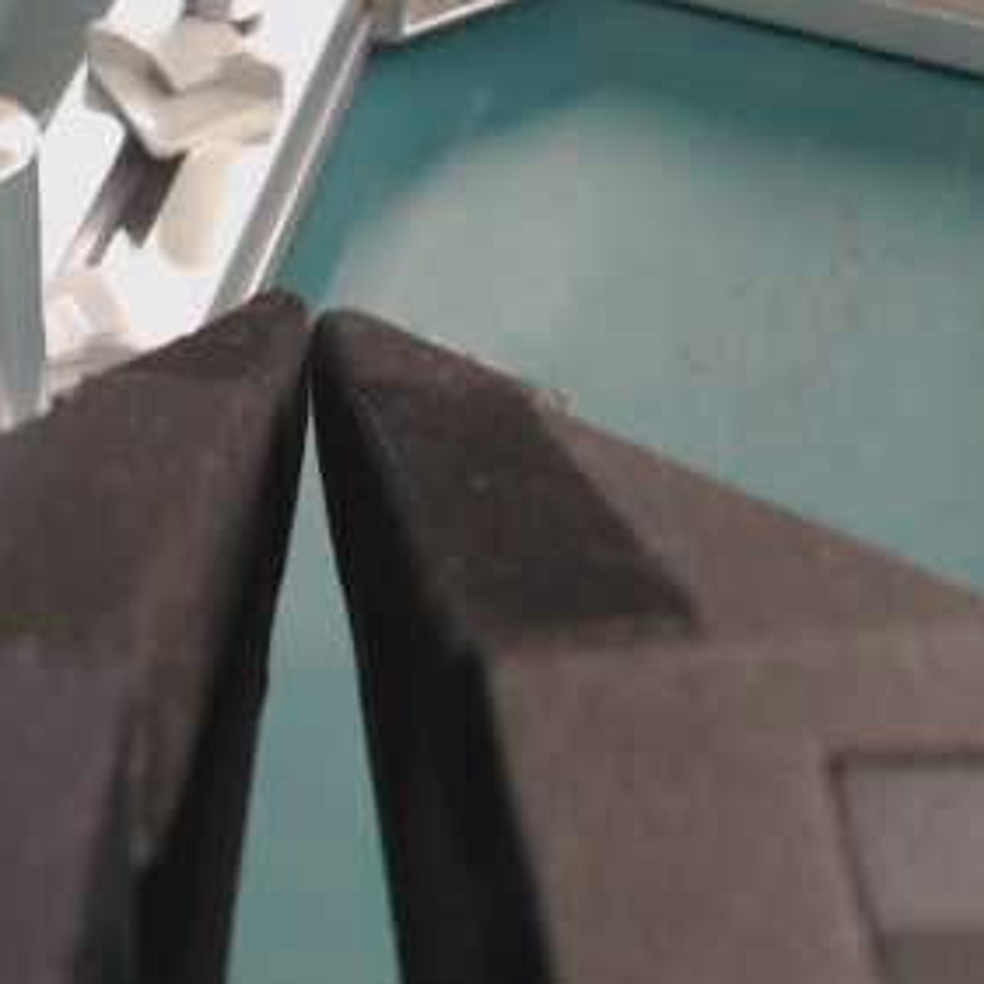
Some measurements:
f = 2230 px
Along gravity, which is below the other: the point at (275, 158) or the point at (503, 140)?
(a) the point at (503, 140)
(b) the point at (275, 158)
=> a
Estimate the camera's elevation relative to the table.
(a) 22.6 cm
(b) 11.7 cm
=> a
